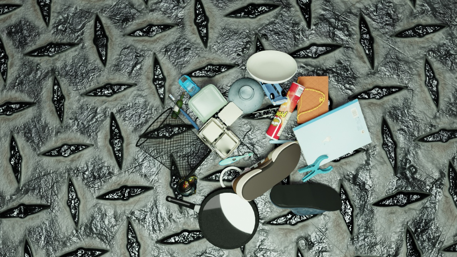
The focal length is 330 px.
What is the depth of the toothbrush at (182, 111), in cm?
122.0
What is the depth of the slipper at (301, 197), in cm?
117.5
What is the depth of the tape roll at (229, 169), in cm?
121.5
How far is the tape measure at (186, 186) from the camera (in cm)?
119.8
